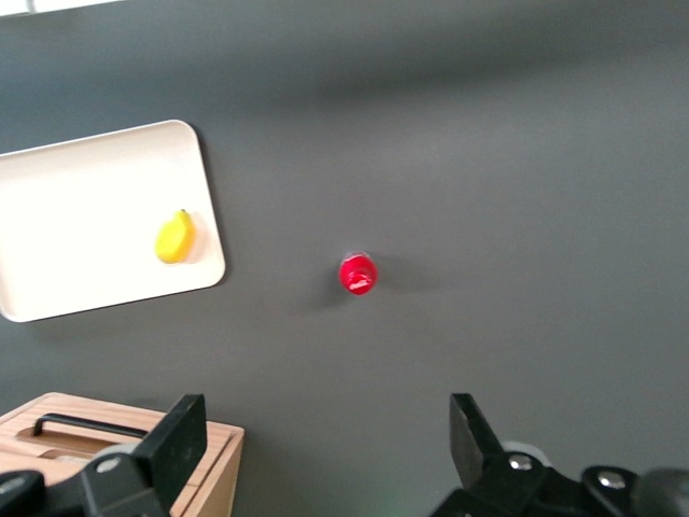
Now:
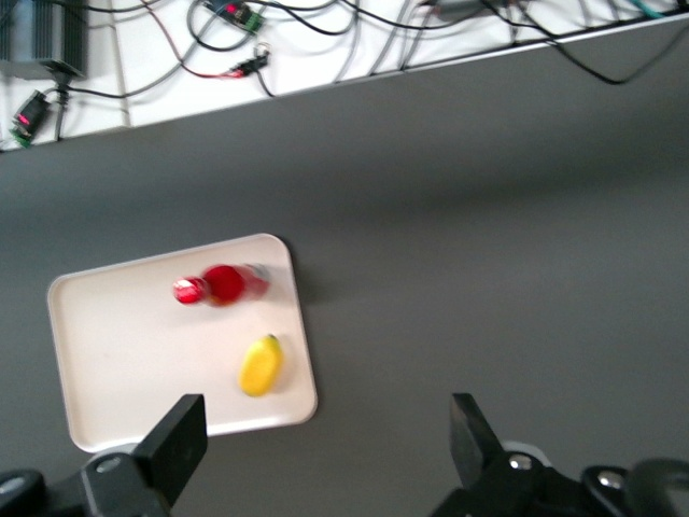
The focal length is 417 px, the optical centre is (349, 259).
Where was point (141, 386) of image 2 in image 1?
[64, 259]
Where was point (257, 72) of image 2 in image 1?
out of view
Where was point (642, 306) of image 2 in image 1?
[494, 185]
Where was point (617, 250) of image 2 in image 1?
[477, 138]
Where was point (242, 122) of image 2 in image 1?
[150, 12]
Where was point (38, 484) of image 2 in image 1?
on the gripper
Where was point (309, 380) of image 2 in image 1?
[218, 250]
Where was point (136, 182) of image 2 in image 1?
[46, 67]
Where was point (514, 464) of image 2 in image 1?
on the gripper
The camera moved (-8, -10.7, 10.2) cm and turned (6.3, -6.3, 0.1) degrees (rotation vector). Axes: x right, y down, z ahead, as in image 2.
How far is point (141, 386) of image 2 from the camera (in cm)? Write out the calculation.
Match in image 1: (64, 259)
Lens distortion: small
Corrected for the turn = (64, 259) rotated by (-6.3, 6.3, -0.1) degrees = (125, 304)
Shift in y = 304 - 386 = -82 px
Pixels from centre = 304 - 259 = 45 px
Depth = (focal length · move down - pixels from centre · move ahead) / shift = (417 · (-10.7) - 45 · 10.2) / (-82) = (-4461.9 - 459) / (-82) = -4920.9 / (-82) = 60.0 cm
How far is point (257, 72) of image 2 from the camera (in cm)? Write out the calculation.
Match in image 1: out of view, so can't triangulate
Estimated depth ≈ 59.8 cm
